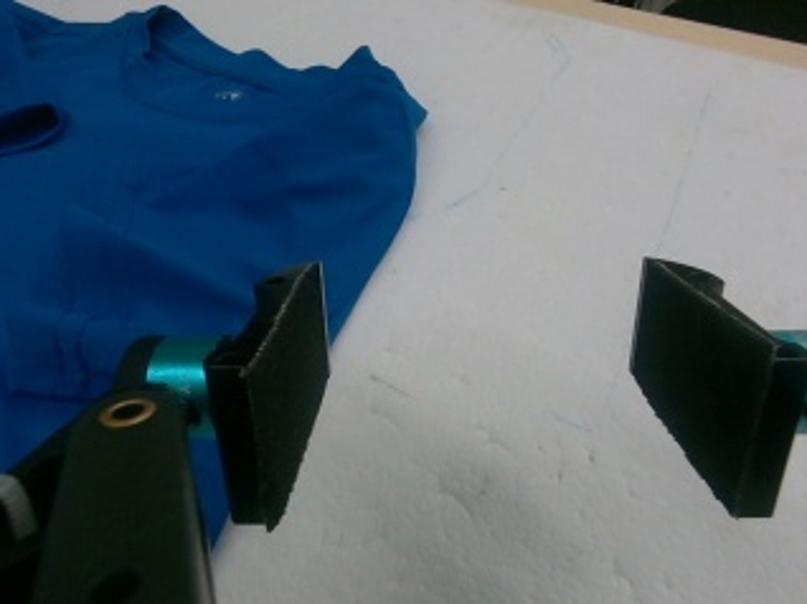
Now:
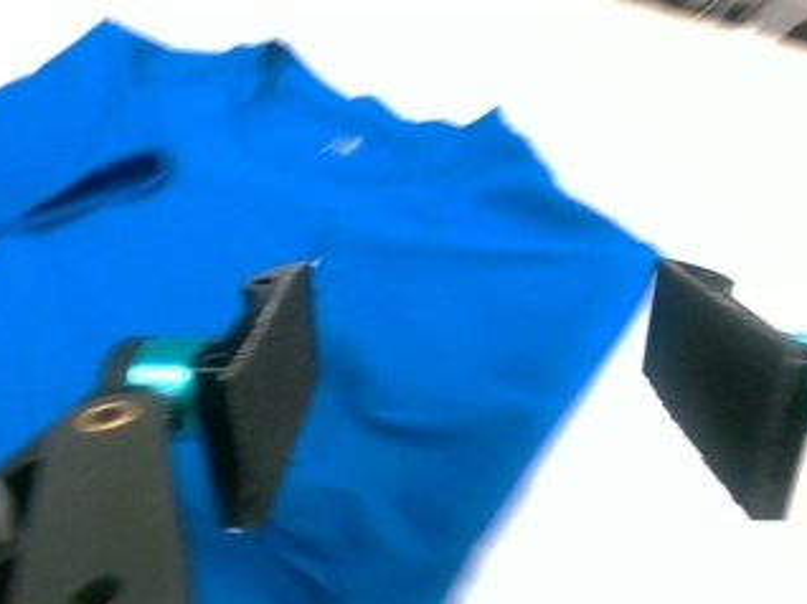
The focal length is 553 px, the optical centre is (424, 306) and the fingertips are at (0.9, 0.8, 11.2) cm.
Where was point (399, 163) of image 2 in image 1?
[284, 102]
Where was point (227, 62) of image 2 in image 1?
[117, 27]
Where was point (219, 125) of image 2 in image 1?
[113, 81]
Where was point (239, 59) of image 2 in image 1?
[130, 23]
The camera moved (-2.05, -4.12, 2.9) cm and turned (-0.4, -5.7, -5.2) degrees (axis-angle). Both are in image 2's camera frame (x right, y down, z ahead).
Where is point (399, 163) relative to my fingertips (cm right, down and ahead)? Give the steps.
In image 1: (284, 102)
Lens distortion: small
Without the rotation = (284, 102) rotated by (0.4, 5.7, 5.2) degrees = (360, 92)
Parallax in y = 92 - 163 = -71 px
Pixels from centre = 92 - 306 = -214 px
Depth = (focal length · move down - pixels from centre · move ahead) / parallax = (553 · (-4.12) - (-214) · 2.9) / (-71) = (-2278.36 - (-620.6)) / (-71) = -1657.76 / (-71) = 23.3 cm
Right of the camera = (x - centre x) · depth / focal length = (399 - 424) · 23.3 / 553 = -1.1 cm
Down from the camera = (y - centre y) · depth / focal length = (163 - 306) · 23.3 / 553 = -6.0 cm
From the fingertips = (right, down, depth) - fingertips = (-1.1, -6.0, 23.3) - (0.9, 0.8, 11.2) = (-2.0, -6.8, 12.1) cm
Is that point where the fingertips would close? no
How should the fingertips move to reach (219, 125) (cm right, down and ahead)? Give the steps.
In image 1: (113, 81)
Lens distortion: small
Without the rotation = (113, 81) rotated by (0.4, 5.7, 5.2) degrees = (201, 63)
Parallax in y = 63 - 125 = -62 px
Pixels from centre = 63 - 306 = -243 px
Depth = (focal length · move down - pixels from centre · move ahead) / parallax = (553 · (-4.12) - (-243) · 2.9) / (-62) = (-2278.36 - (-704.7)) / (-62) = -1573.66 / (-62) = 25.4 cm
Right of the camera = (x - centre x) · depth / focal length = (219 - 424) · 25.4 / 553 = -9.4 cm
Down from the camera = (y - centre y) · depth / focal length = (125 - 306) · 25.4 / 553 = -8.3 cm
From the fingertips = (right, down, depth) - fingertips = (-9.4, -8.3, 25.4) - (0.9, 0.8, 11.2) = (-10.3, -9.1, 14.2) cm
Is that point where the fingertips would close? no
